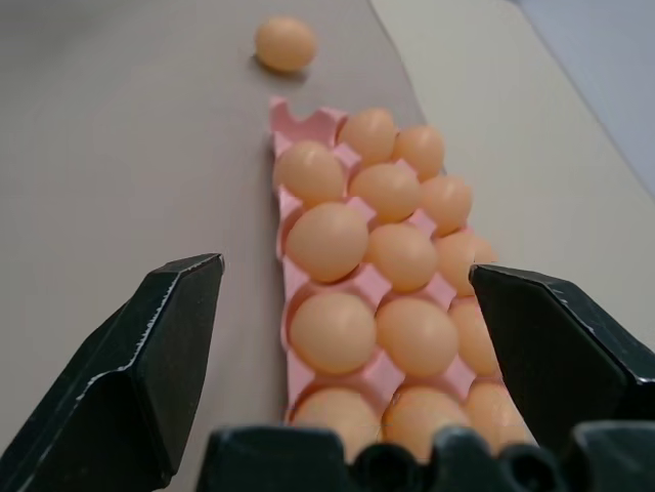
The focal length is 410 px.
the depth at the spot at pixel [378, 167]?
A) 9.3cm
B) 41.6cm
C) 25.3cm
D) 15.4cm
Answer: C
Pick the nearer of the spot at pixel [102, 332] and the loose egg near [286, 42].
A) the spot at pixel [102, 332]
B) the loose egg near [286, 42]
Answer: A
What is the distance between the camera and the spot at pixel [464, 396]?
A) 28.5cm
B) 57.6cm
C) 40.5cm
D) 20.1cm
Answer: D
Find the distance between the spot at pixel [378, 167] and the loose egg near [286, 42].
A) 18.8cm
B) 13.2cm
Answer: B
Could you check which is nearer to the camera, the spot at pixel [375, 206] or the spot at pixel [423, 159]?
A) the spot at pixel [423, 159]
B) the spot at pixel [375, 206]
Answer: B
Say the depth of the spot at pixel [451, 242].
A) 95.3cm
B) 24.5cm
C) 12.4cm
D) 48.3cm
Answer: B
